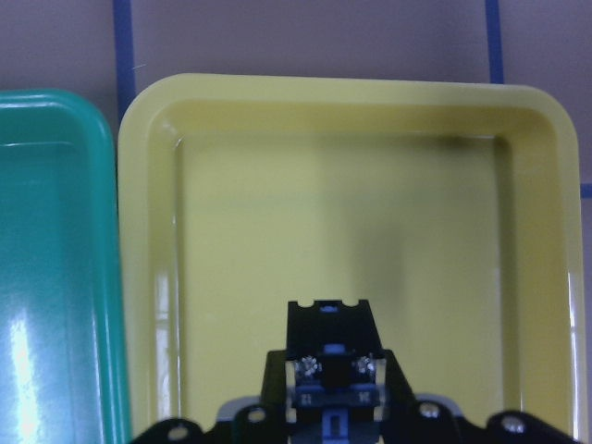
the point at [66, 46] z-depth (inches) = 9
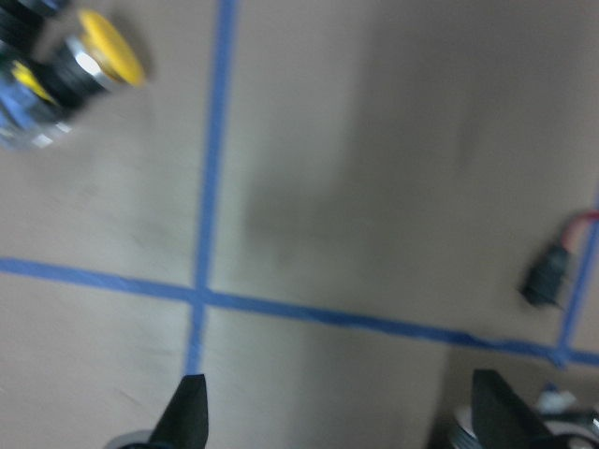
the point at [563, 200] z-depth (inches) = 11
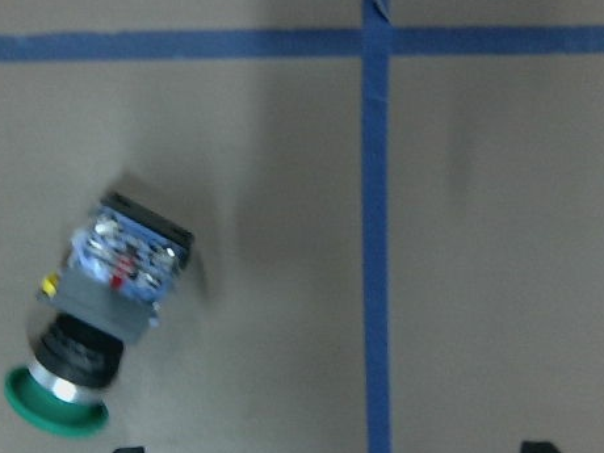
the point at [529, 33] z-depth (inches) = 9
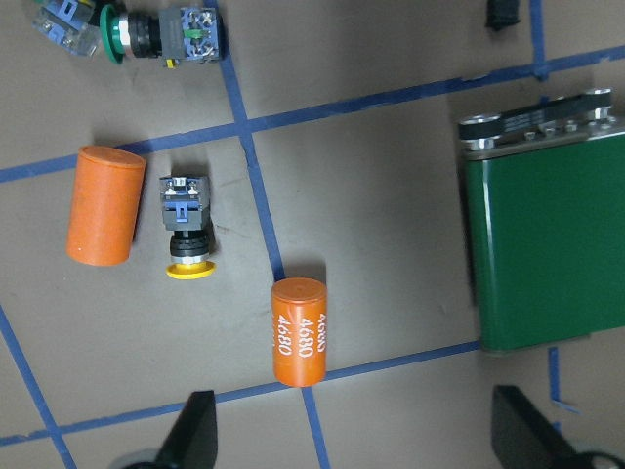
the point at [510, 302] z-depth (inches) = 13
